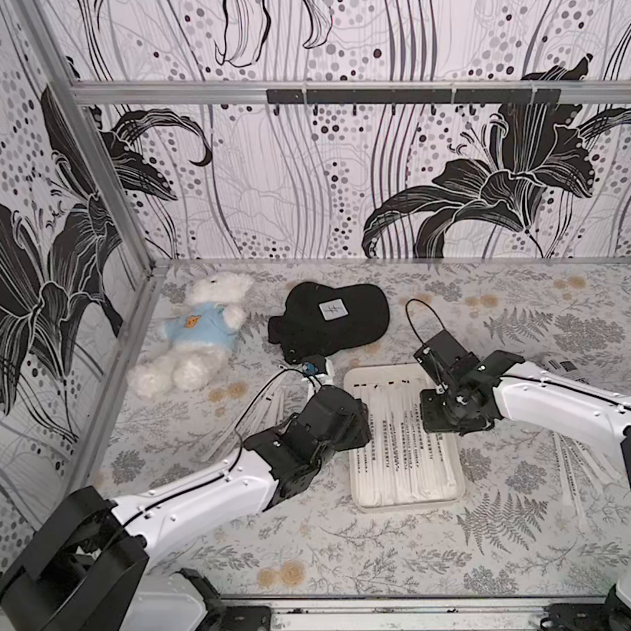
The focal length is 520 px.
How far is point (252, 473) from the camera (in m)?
0.577
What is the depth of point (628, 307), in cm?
115.5
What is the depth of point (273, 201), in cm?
115.4
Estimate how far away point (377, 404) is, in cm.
98.5
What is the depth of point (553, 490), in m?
0.892
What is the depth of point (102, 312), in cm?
109.3
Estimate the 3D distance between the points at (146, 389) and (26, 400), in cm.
18.4
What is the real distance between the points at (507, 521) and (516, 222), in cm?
65.7
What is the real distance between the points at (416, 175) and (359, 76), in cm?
24.5
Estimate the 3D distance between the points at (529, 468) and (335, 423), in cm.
42.9
